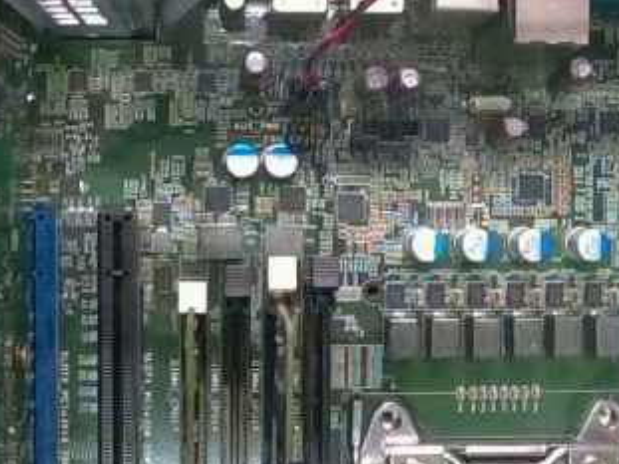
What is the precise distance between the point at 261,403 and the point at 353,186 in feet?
0.193

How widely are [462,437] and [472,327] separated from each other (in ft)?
0.095

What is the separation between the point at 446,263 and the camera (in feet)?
0.666

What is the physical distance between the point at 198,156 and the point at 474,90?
72 millimetres

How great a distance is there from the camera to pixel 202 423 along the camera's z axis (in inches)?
7.77

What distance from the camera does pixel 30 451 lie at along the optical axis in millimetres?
180

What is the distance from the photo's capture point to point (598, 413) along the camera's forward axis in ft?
0.689

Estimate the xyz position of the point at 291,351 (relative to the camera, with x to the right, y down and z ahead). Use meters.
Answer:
(-0.005, 0.029, 0.198)

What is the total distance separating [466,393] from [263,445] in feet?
0.174

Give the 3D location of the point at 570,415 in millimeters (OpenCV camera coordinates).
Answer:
(66, 47, 208)

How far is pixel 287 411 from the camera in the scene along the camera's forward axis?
0.198 m

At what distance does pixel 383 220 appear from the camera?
0.201 m

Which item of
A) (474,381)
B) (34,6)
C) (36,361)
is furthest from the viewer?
(474,381)

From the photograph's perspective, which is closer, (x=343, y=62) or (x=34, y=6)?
(x=34, y=6)

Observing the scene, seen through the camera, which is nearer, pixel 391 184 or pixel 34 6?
pixel 34 6

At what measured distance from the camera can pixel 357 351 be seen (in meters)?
0.202

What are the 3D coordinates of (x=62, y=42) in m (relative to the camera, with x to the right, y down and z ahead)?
(-0.061, -0.047, 0.190)

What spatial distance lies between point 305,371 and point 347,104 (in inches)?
2.65

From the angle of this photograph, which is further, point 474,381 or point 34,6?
point 474,381

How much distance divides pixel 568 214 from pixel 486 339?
0.039 metres

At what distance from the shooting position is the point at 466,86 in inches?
7.93

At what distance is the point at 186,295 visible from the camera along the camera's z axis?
179 millimetres

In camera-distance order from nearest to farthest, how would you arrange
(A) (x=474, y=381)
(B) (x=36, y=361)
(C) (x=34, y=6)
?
(C) (x=34, y=6) < (B) (x=36, y=361) < (A) (x=474, y=381)
